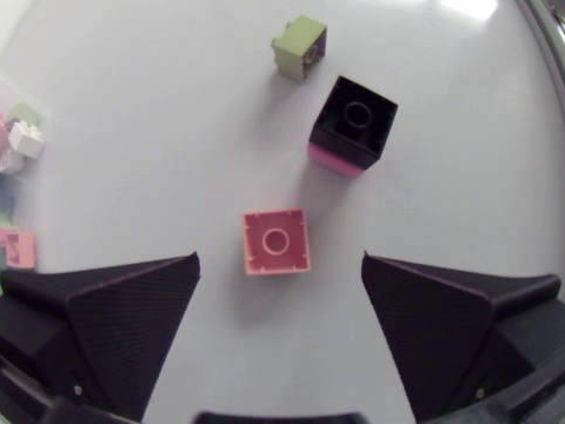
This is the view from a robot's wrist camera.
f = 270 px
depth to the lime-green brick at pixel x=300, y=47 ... 12.9 cm
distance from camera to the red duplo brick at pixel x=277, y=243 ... 13.4 cm
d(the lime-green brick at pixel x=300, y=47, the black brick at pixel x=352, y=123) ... 6.0 cm
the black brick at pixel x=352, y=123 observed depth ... 10.9 cm
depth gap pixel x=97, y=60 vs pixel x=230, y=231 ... 2.4 cm
